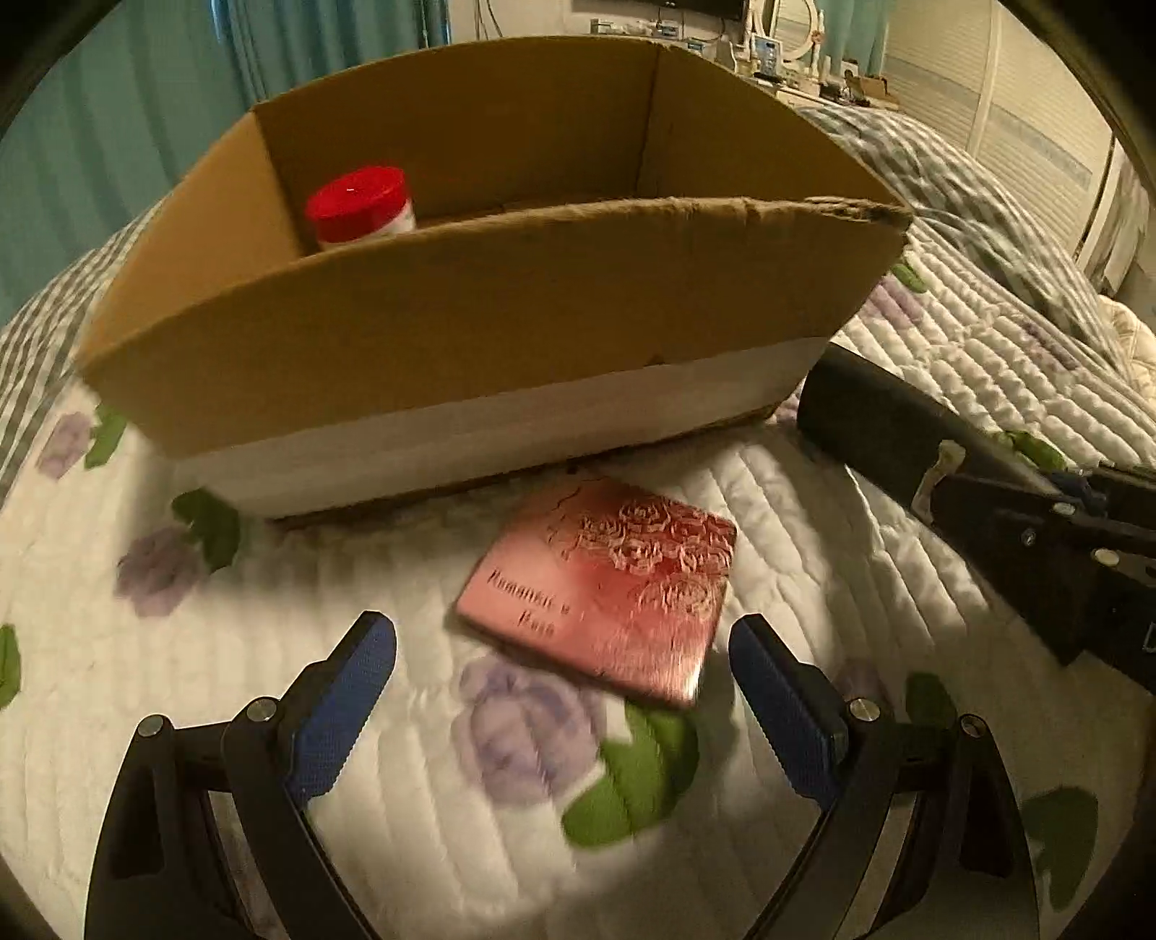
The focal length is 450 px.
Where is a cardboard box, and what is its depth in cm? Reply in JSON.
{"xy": [636, 249], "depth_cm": 7.2}
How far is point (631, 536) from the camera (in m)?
0.13
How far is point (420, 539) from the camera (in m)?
0.14
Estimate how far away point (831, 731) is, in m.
0.06
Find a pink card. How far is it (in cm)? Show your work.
Pixel: (604, 575)
Opposite edges: (495, 543), (717, 618)
Apparent size = sqrt((717 - 495)^2 + (618 - 543)^2) = 234 px
True size ≈ 6.9 cm
Depth = focal length * true size / apparent size = 450 * 6.9 / 234 = 13.3 cm
